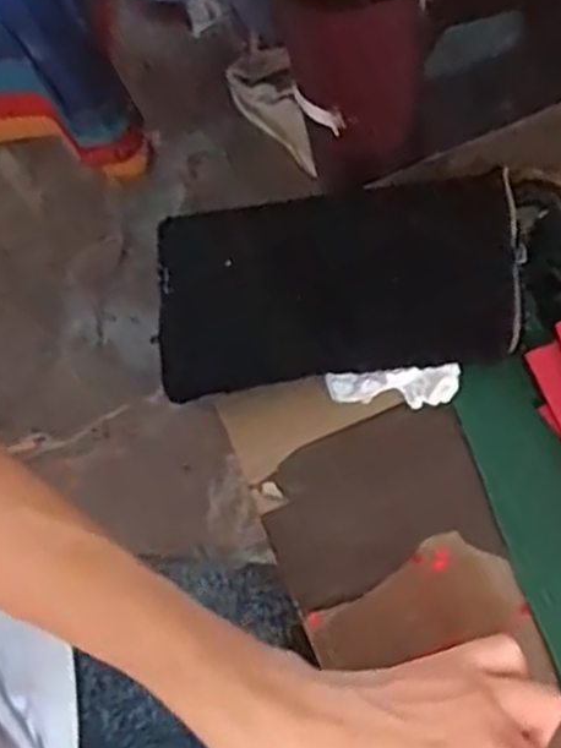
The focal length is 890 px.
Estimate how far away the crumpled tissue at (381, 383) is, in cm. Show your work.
Edges: (328, 394), (460, 385)
Physical span ≈ 6.8 cm
Span in the image = √((460 - 328)² + (394 - 385)²) = 132 px
Distance = focal length × physical span / span in the image = 890 × 6.8 / 132 = 45.8 cm
